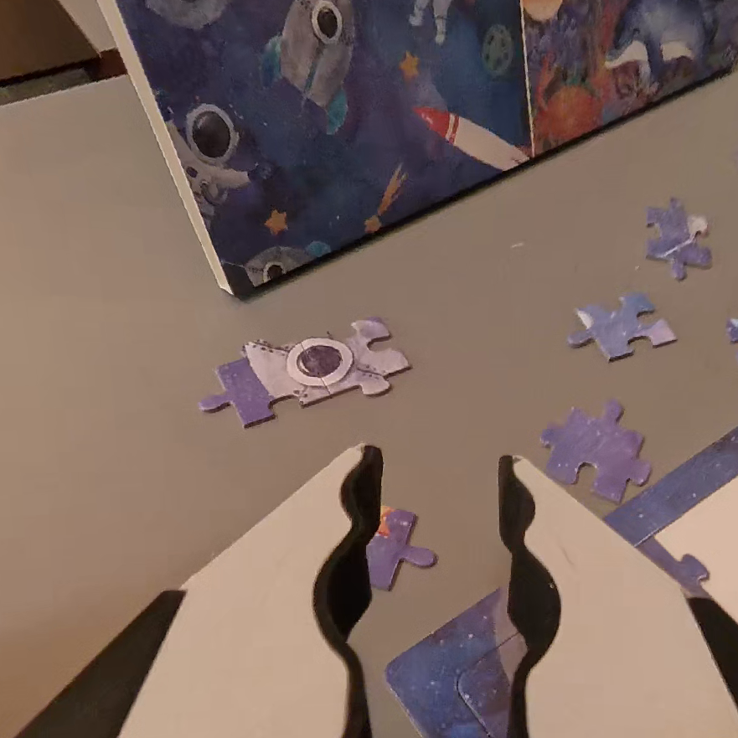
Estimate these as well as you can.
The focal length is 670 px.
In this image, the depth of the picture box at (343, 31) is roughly 261 millimetres.
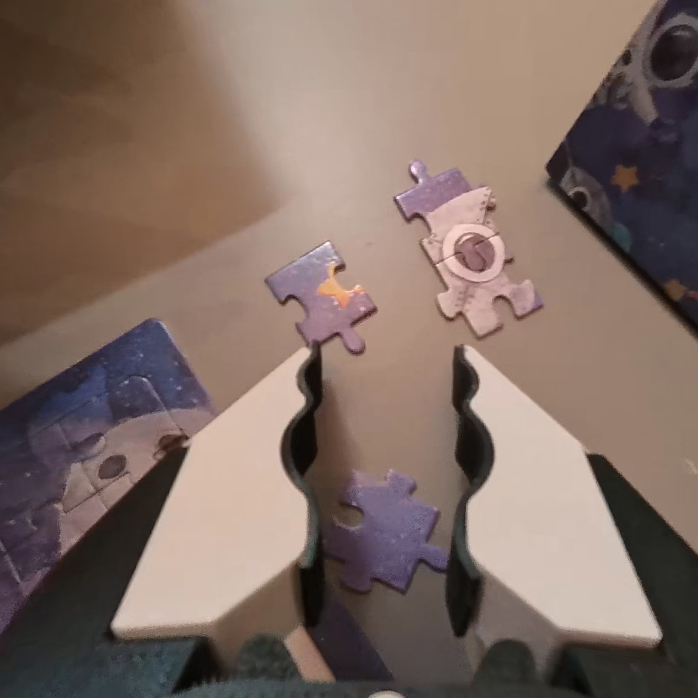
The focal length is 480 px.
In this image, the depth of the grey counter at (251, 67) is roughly 207 millimetres.
